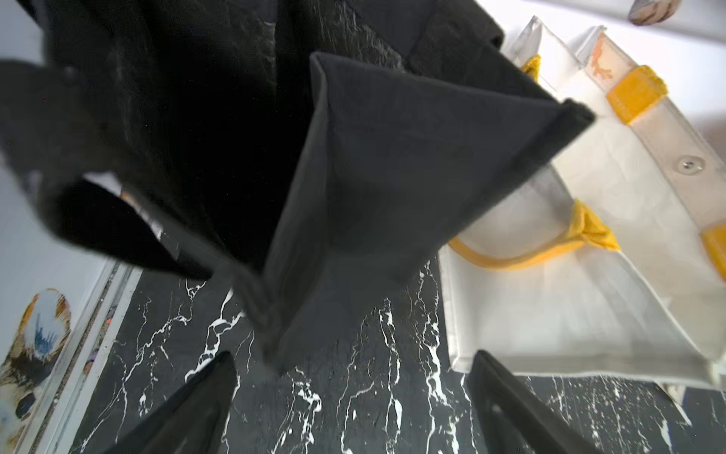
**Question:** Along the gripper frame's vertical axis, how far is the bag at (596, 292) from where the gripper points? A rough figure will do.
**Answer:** 31 mm down

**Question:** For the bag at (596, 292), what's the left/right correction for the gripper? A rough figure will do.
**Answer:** 166 mm right

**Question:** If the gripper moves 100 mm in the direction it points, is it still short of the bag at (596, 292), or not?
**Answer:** No

